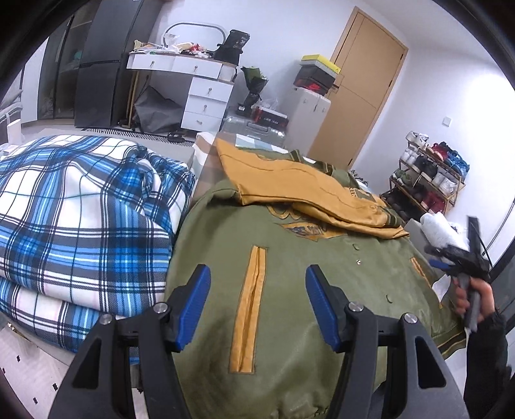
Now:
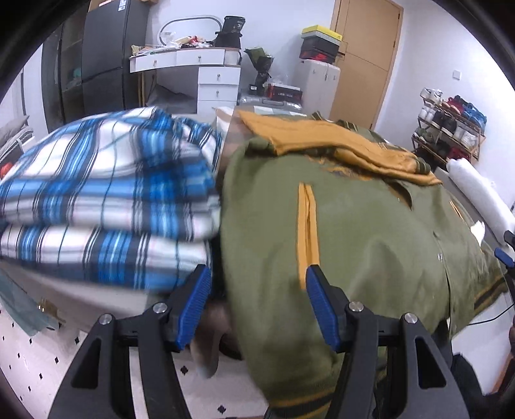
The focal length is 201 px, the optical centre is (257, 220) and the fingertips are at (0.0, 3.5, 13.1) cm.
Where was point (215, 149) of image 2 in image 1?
[184, 205]
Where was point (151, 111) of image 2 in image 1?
[123, 153]
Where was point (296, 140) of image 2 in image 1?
[263, 191]
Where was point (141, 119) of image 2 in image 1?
[110, 164]
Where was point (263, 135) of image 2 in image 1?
[232, 180]
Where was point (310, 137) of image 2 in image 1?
[279, 187]
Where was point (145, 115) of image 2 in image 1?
[115, 157]
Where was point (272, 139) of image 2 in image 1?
[240, 186]
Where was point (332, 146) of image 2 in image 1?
[297, 201]
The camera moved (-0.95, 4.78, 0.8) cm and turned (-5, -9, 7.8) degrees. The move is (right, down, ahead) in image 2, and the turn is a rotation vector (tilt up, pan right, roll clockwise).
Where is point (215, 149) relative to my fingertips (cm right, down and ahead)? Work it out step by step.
Match in image 1: (184, 205)
Lens distortion: too large to triangulate
Depth ≈ 19.6 cm
Right of the camera ≈ -4.4 cm
Down from the camera ≈ -7.4 cm
Offset = (right, down, depth) - fingertips = (-4.4, -7.4, 19.6) - (0.0, 3.5, 13.1) = (-4.4, -10.9, 6.5) cm
If I closed now, would that point be between the fingertips? no
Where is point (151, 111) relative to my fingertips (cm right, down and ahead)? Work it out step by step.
Match in image 1: (123, 153)
Lens distortion: too large to triangulate
Depth ≈ 16.6 cm
Right of the camera ≈ -11.3 cm
Down from the camera ≈ -11.6 cm
Offset = (right, down, depth) - fingertips = (-11.3, -11.6, 16.6) - (0.0, 3.5, 13.1) = (-11.3, -15.1, 3.5) cm
If I closed now, would that point be between the fingertips? no
